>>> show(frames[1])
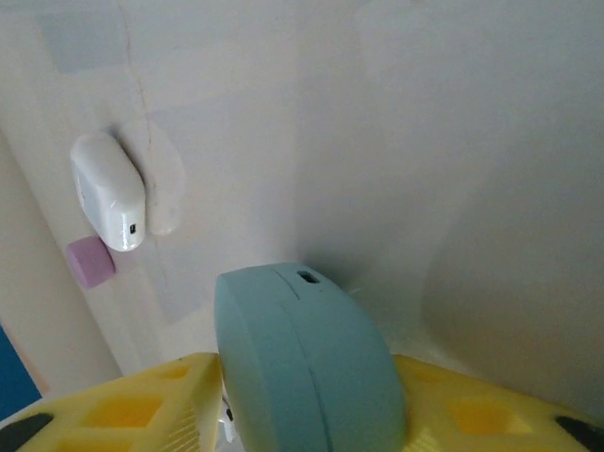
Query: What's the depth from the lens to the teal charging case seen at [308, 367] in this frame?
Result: around 65 mm
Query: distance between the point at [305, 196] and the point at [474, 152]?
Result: around 42 mm
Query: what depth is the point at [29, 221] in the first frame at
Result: around 678 mm
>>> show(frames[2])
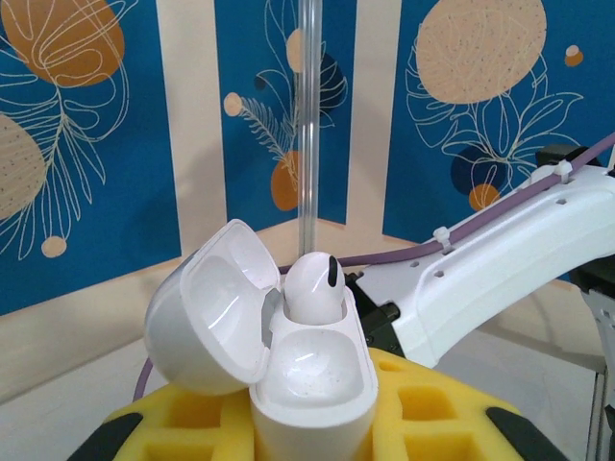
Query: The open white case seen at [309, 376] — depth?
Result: around 60 mm
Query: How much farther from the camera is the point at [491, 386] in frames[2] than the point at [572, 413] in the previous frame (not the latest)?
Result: 553 mm
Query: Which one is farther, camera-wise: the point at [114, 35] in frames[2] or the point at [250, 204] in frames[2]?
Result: the point at [250, 204] in frames[2]
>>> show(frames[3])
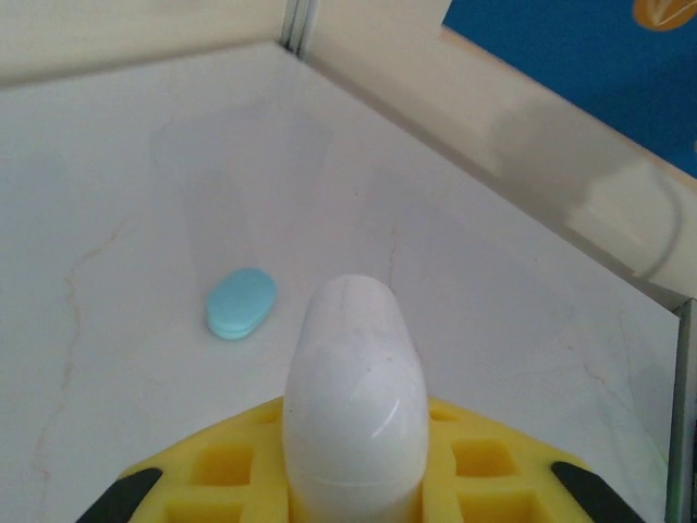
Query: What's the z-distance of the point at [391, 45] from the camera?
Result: around 653 mm
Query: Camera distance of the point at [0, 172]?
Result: around 354 mm
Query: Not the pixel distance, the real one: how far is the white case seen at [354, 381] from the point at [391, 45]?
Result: around 690 mm
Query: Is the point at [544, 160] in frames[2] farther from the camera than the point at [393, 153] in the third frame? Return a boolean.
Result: false
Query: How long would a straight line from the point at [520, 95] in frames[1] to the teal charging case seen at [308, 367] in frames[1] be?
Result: around 50 mm
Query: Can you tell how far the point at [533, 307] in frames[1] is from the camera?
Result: around 61 mm
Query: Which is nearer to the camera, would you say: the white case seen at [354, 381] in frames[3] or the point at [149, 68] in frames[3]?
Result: the white case seen at [354, 381] in frames[3]
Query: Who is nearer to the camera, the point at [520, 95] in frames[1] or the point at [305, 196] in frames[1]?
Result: the point at [520, 95] in frames[1]
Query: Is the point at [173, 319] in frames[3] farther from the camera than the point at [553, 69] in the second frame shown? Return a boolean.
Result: false
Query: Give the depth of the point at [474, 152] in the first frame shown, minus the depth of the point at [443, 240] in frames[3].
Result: -422 mm
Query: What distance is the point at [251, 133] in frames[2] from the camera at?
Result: around 872 mm
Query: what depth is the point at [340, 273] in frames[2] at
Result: around 91 mm
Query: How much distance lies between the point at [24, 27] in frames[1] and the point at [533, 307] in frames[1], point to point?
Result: around 302 mm
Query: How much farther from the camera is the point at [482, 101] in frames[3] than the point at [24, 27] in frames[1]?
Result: 374 mm
